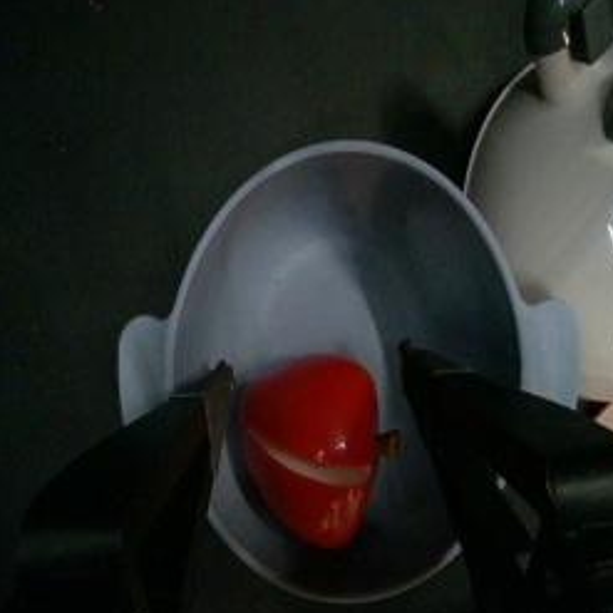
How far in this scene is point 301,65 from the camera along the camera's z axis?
7.29 inches

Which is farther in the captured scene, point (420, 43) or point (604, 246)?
point (420, 43)

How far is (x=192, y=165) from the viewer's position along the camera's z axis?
186 millimetres

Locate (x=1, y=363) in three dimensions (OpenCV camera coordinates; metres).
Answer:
(-0.147, 0.021, 0.186)

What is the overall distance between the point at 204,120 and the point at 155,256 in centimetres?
5.4

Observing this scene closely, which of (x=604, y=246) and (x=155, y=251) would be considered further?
(x=155, y=251)

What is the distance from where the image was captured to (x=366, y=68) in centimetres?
18.7

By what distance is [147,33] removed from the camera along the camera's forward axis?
18.0 centimetres

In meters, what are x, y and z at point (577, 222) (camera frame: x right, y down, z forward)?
(0.095, -0.022, 0.135)

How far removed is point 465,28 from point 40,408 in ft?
0.816

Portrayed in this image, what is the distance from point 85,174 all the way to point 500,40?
0.673 feet

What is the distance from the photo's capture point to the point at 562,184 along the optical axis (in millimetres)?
138

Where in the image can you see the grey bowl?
[336, 229]

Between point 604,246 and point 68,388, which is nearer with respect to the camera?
point 604,246

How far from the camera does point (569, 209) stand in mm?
136

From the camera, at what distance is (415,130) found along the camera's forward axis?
7.49 inches

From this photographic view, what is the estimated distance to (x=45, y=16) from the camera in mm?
177

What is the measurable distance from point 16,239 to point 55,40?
7.1 cm
